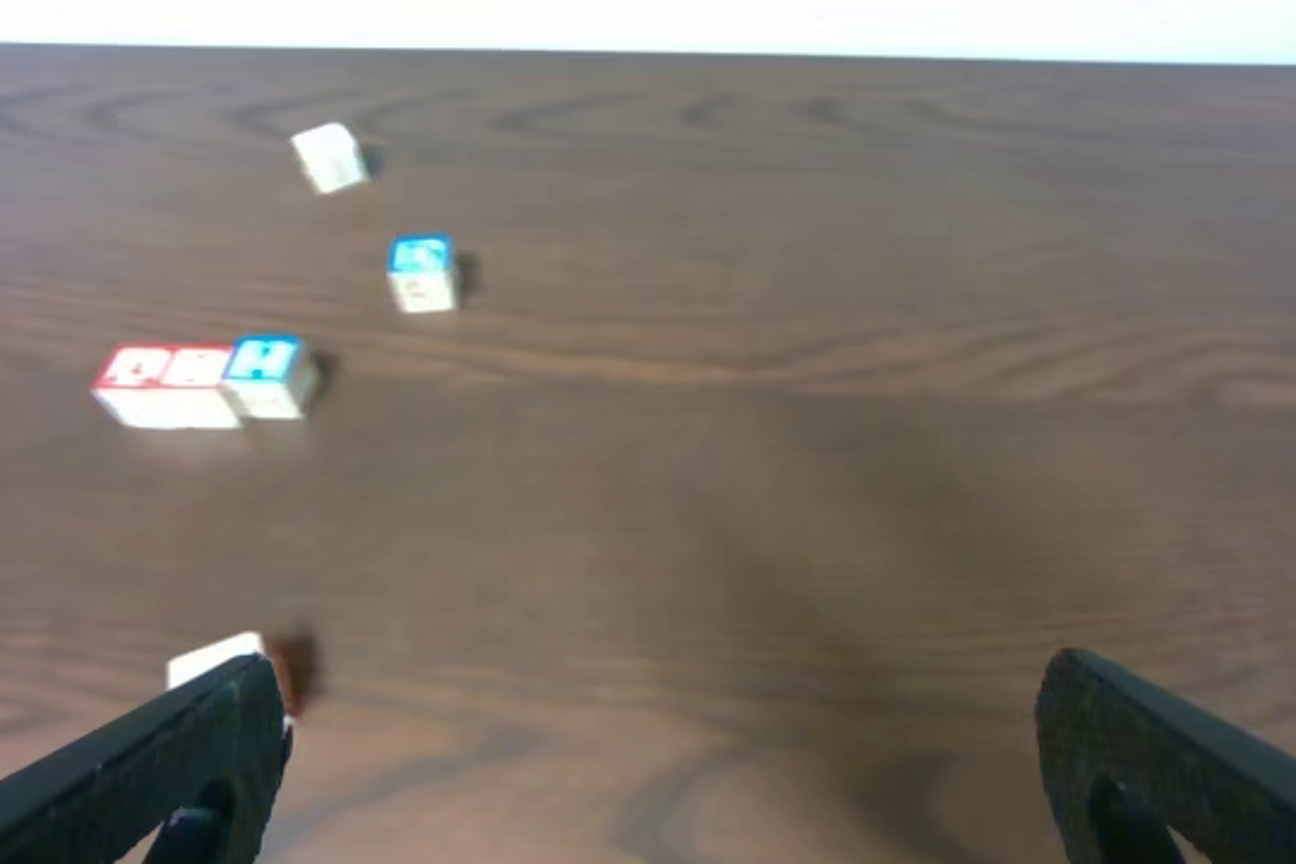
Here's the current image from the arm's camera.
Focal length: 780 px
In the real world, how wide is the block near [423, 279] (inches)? My estimate is 1.4in.
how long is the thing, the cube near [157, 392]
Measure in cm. It's 6.1cm long.
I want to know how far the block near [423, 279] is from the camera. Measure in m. Looks like 0.426m.
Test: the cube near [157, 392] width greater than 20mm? Yes
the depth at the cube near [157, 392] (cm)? The camera is 37.6cm from the cube near [157, 392].
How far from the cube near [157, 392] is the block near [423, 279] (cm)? roughly 14.2cm
